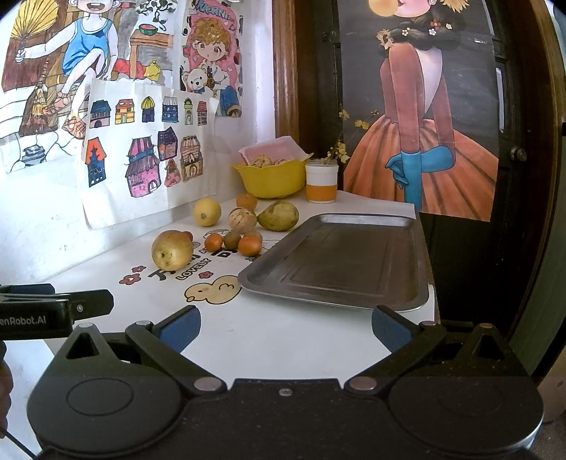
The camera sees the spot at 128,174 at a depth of 40.2 cm.
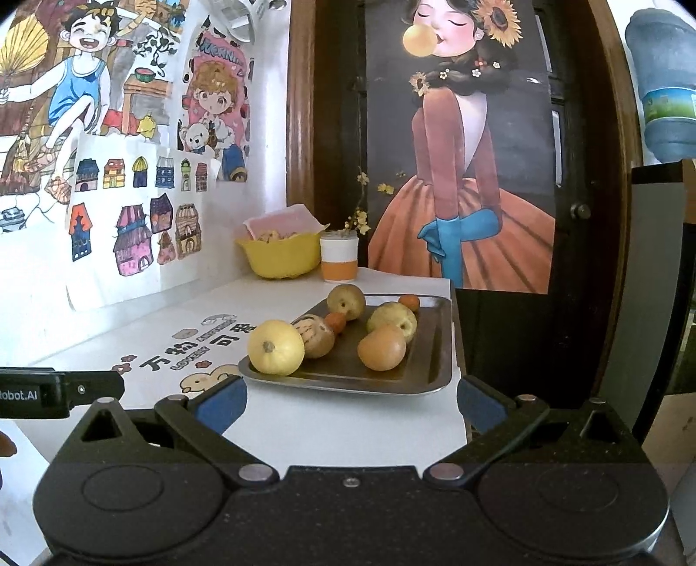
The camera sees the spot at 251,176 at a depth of 75.5 cm.
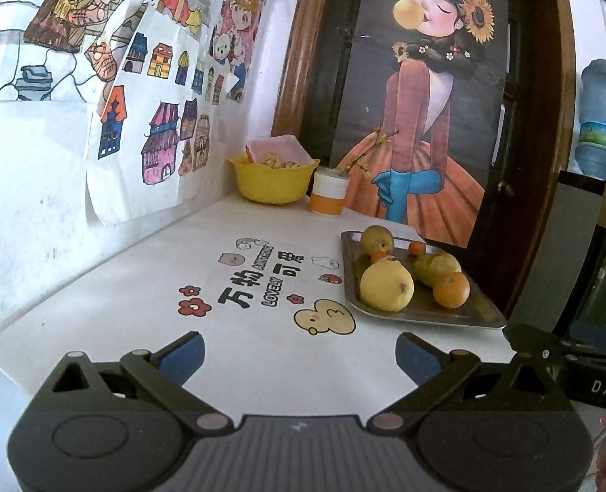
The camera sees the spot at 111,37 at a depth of 19.5 cm.
